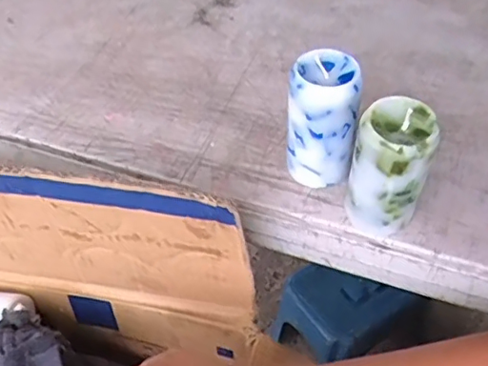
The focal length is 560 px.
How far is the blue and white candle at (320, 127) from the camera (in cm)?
40.3
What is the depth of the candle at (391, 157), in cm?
37.3
